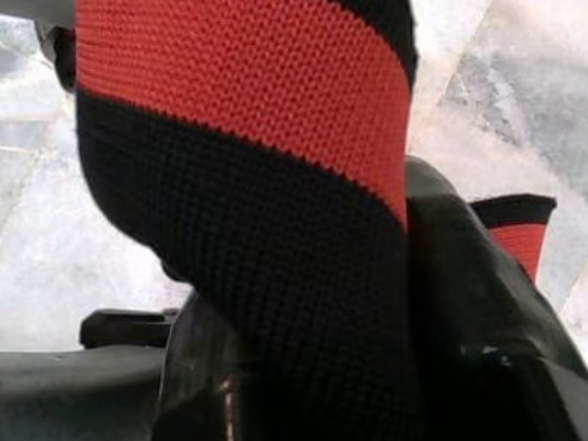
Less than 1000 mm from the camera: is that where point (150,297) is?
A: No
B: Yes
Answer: B
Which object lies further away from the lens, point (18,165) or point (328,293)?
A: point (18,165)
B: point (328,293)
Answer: A
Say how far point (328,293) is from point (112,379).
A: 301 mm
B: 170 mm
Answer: A
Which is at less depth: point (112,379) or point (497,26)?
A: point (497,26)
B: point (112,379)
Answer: B
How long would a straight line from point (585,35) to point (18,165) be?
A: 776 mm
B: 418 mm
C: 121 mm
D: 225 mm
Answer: A
